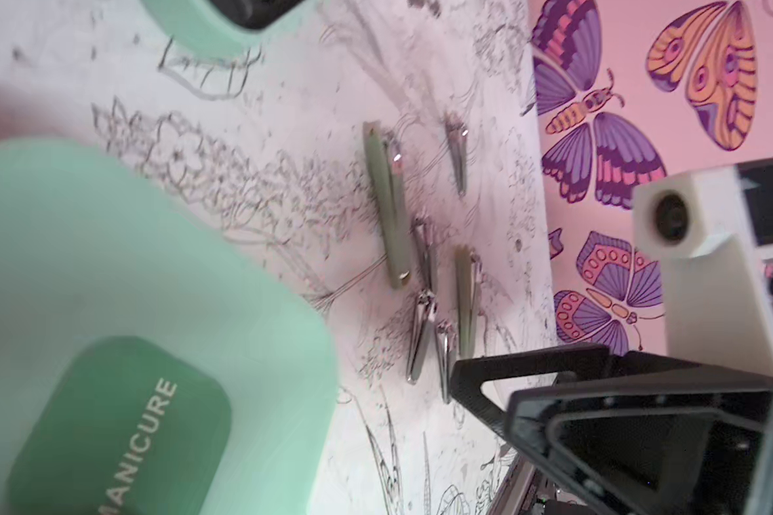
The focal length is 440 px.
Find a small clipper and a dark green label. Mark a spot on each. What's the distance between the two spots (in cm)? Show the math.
Small clipper: at (381, 147), depth ≈ 23.8 cm
Dark green label: at (115, 466), depth ≈ 9.4 cm
Offset in the image plane ≈ 12.8 cm
Depth offset = 23.8 − 9.4 = 14.4 cm
Distance = √(offset in the image plane² + depth offset²) = √(12.8² + 14.4²) = 19.3 cm
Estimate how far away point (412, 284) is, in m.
0.28
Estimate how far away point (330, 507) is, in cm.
20.4
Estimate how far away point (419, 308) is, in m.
0.28
